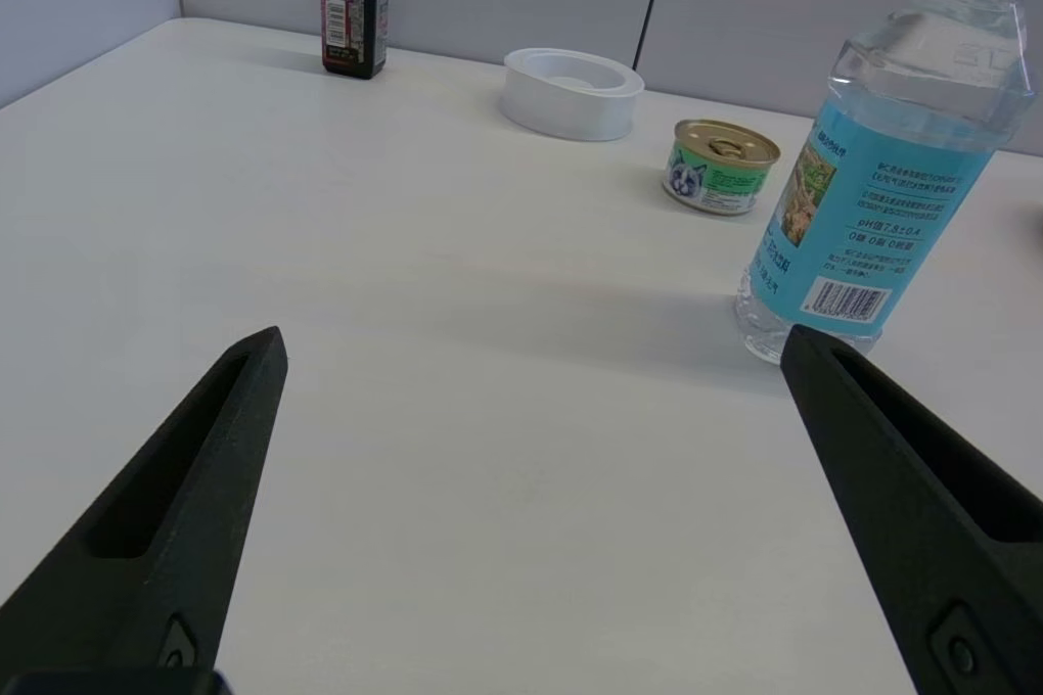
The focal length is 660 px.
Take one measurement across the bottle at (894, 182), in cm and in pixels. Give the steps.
True size ≈ 6.0 cm
Opposite edges: (807, 139), (953, 212)
Size in the image = √((953 - 807)² + (212 - 139)²) = 163 px
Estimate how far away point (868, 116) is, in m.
0.231
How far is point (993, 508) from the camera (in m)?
0.082
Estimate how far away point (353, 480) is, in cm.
22.1
